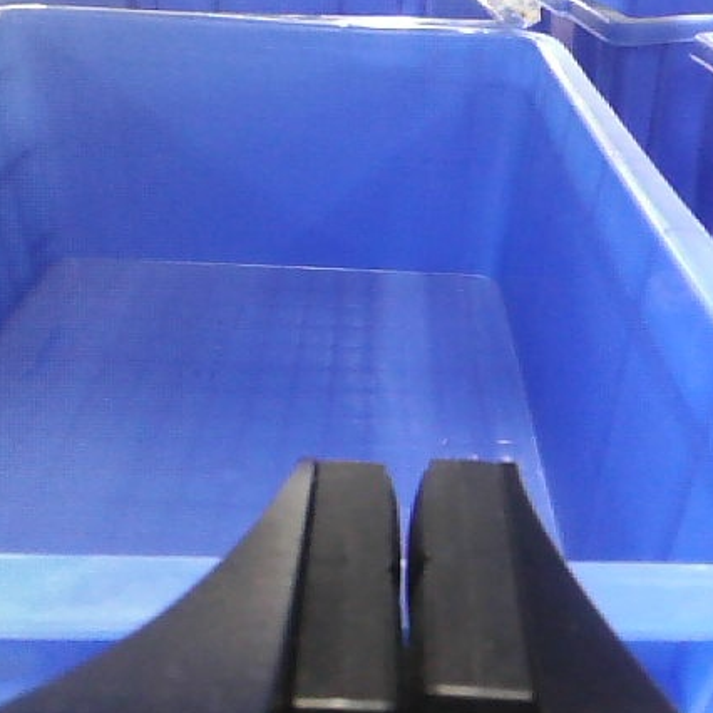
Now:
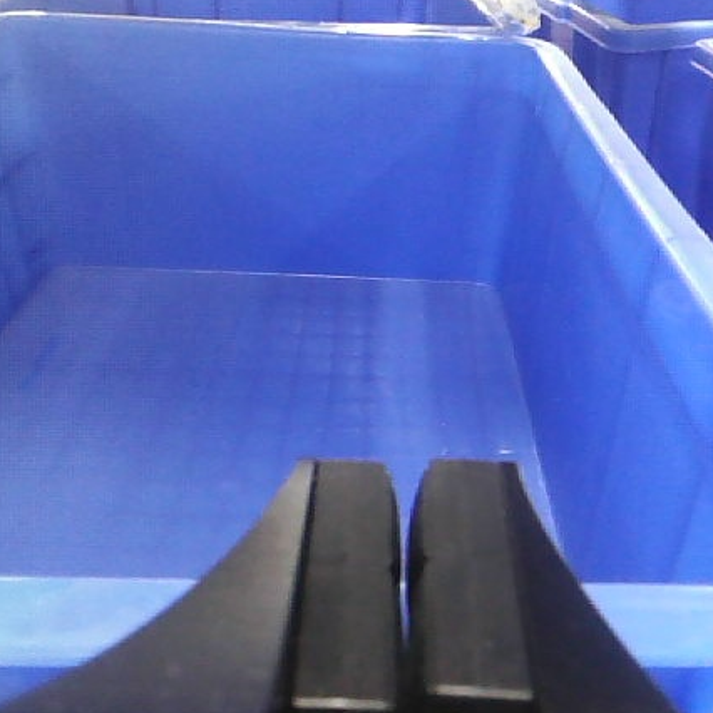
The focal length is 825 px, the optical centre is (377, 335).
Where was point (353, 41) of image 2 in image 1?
[354, 34]
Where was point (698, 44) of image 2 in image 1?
[697, 37]
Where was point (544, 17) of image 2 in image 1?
[544, 10]
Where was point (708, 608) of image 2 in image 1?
[699, 585]
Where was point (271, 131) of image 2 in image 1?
[273, 124]
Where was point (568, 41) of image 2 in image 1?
[568, 34]
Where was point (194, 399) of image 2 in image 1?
[197, 390]
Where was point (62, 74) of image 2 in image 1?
[65, 67]
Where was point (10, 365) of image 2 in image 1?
[14, 357]
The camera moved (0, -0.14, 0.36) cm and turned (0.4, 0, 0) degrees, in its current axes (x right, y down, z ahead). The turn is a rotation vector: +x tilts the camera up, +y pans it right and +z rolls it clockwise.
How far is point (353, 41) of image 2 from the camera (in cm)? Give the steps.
Same point in image 1: (354, 34)
Lens distortion: small
Without the rotation = (354, 34) rotated by (-0.4, 0, 0) degrees = (354, 41)
Shift in x = 354 − 353 = 1 px, too small to triangulate
Depth by eye ≈ 46.8 cm
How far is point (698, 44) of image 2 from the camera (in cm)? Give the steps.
Same point in image 1: (697, 37)
Lens distortion: small
Without the rotation = (697, 37) rotated by (-0.4, 0, 0) degrees = (696, 43)
Shift in x = 696 − 698 = -2 px, too small to triangulate
Depth by eye ≈ 49.4 cm
